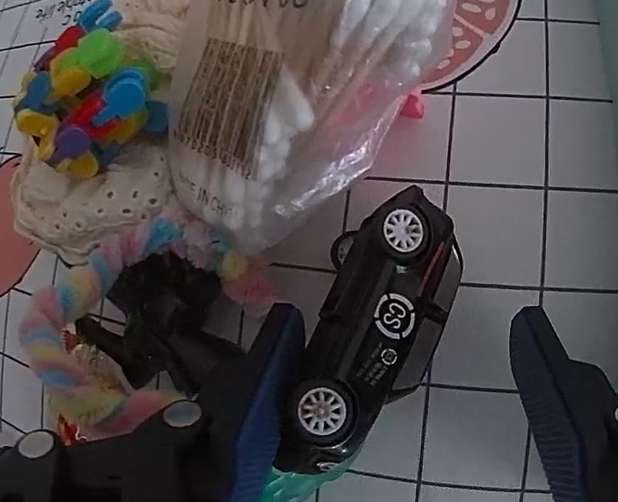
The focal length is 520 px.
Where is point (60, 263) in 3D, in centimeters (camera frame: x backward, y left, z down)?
(-19.0, 10.0, 0.8)

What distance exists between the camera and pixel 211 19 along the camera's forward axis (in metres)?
0.12

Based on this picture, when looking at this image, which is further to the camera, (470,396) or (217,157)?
(470,396)

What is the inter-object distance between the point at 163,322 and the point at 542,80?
13.3 centimetres

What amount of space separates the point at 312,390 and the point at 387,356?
1.8cm

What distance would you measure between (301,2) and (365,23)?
0.01 m

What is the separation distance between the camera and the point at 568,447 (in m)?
0.07

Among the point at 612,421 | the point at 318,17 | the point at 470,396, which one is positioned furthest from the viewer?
the point at 470,396

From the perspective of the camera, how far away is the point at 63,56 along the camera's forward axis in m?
0.12

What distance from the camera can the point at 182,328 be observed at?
0.14 meters

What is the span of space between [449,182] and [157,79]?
0.300 feet

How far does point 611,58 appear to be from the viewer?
0.13 metres

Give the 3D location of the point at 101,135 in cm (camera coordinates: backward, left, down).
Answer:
(-12.9, 5.7, -2.9)

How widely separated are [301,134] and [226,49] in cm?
2.9

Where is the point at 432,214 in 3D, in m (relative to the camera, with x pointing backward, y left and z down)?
(-0.118, -0.029, -0.008)

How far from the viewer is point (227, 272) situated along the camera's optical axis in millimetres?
142

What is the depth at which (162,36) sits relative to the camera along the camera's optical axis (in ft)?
0.46

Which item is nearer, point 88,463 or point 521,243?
point 88,463

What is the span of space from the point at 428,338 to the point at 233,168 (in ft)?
0.19

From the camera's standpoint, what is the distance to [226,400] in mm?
89

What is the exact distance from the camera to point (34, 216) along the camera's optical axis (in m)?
0.15

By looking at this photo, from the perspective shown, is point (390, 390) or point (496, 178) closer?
point (390, 390)

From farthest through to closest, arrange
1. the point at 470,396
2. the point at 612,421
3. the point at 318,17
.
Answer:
1. the point at 470,396
2. the point at 318,17
3. the point at 612,421
